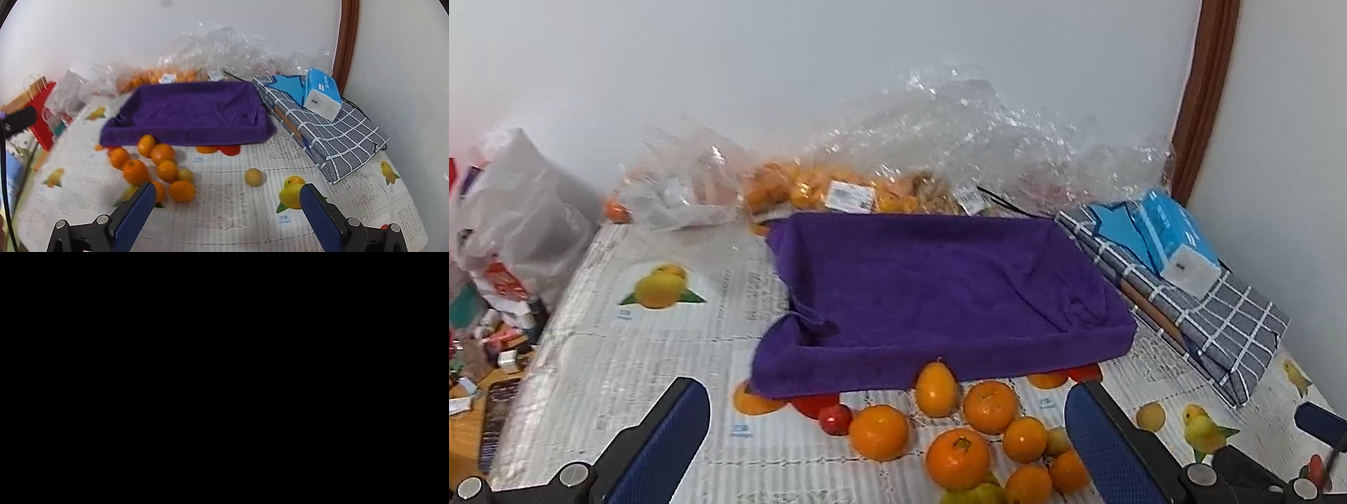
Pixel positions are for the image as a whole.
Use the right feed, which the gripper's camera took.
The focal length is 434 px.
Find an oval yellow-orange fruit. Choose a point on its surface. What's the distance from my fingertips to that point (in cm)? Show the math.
Where the fingertips would meet: pixel (886, 372), depth ≈ 13.1 cm
Oval yellow-orange fruit: pixel (937, 389), depth ≈ 30.7 cm
Forward = object depth − fingertip depth = 30.7 − 13.1 = 17.6 cm
Right of the fingertips ≈ 3.6 cm
Down from the fingertips ≈ 6.0 cm
Straight-line distance = √(forward² + right² + down²) = √(17.6² + 3.6² + 6.0²) = 18.9 cm
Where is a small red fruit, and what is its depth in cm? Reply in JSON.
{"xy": [834, 418], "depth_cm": 28.8}
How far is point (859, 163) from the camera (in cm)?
57.1
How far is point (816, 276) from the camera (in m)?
0.433
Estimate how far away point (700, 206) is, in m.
0.419
